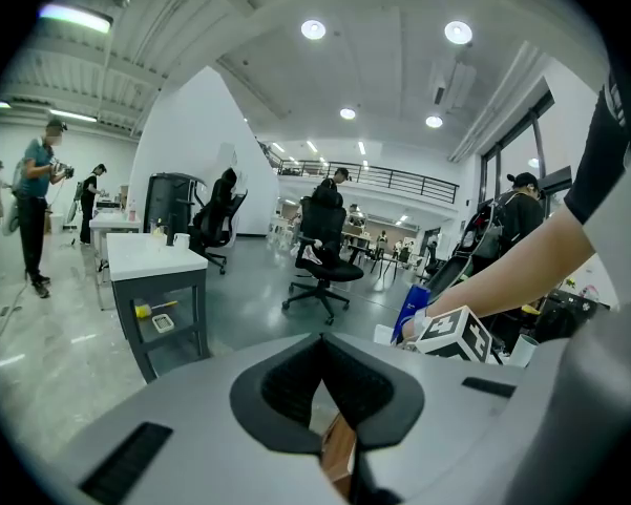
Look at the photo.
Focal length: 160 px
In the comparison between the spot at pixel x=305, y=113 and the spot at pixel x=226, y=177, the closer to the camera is the spot at pixel x=226, y=177.
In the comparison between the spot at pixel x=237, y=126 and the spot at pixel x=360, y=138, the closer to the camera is the spot at pixel x=237, y=126.
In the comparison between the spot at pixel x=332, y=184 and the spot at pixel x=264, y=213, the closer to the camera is the spot at pixel x=332, y=184.
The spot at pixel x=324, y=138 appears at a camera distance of 6.42 m.
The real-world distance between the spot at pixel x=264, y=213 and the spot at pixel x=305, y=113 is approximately 4.79 m.
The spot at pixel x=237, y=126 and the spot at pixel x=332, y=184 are 3.09 m apart.
